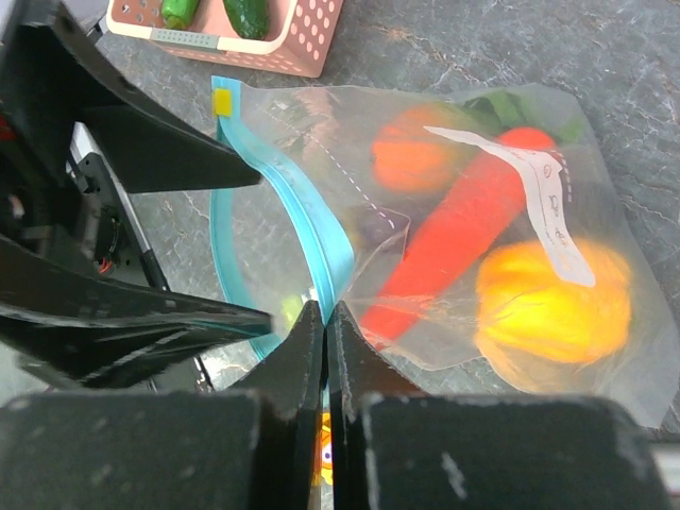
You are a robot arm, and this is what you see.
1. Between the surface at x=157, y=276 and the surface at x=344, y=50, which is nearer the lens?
The surface at x=344, y=50
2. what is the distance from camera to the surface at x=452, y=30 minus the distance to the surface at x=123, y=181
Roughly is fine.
146 millimeters
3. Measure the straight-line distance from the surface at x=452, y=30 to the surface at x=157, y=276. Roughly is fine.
375 millimeters
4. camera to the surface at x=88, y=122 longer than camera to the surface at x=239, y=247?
No
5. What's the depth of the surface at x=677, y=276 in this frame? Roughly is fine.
315 millimeters
